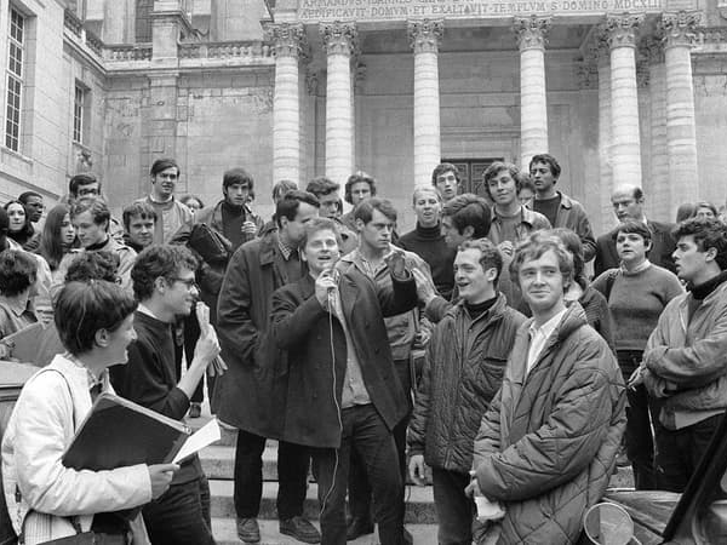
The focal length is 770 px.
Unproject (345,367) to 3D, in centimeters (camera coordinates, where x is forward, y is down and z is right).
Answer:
(507, 63, -12)

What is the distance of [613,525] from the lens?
2.52 m

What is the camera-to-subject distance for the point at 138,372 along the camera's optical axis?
3.65 m

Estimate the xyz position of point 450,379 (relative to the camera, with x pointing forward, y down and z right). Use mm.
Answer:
(4620, 640, 515)

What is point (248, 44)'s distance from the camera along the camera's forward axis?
2749 cm

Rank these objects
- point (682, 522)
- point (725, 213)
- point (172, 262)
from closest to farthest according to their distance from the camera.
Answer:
1. point (682, 522)
2. point (172, 262)
3. point (725, 213)

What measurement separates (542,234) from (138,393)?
2233 mm

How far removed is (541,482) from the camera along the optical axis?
348 cm

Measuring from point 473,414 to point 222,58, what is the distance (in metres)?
25.2

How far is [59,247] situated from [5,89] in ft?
52.5

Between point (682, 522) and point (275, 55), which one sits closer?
point (682, 522)

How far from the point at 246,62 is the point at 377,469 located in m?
24.6

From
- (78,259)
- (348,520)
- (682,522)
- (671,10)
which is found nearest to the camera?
(682,522)

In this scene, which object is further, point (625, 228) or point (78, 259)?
point (625, 228)

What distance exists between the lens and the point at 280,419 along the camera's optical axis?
5.16 meters

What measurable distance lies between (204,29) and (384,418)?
1138 inches

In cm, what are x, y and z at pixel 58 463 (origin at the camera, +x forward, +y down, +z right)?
(258, 65, -104)

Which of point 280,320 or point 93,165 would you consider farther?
point 93,165

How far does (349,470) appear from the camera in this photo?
5.45 m

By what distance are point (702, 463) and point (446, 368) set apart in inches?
95.1

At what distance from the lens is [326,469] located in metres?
4.99

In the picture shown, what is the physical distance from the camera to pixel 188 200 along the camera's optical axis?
34.3ft

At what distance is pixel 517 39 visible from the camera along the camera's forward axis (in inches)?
986
